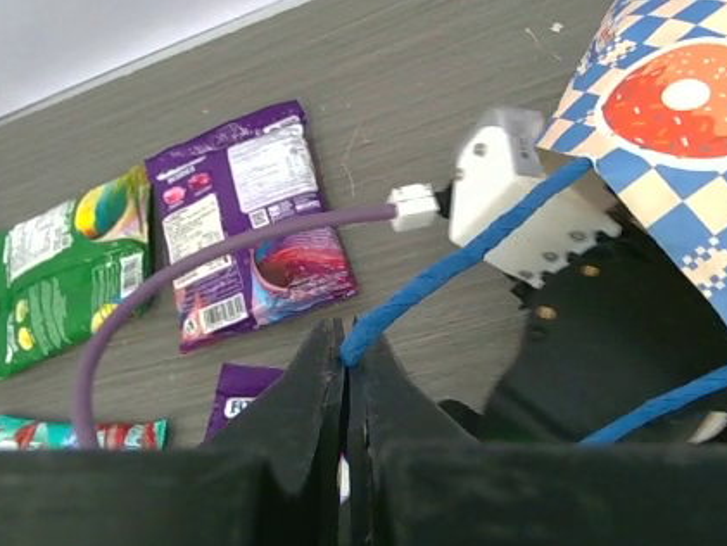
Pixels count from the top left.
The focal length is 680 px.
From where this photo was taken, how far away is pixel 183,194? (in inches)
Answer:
~19.9 inches
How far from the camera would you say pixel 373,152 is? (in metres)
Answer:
~0.490 metres
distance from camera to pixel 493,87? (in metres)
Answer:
~0.470 metres
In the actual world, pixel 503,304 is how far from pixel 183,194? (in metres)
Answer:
~0.248 metres
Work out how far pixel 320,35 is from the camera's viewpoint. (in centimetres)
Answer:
~54.3 centimetres
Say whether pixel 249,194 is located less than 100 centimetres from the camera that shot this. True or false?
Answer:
true
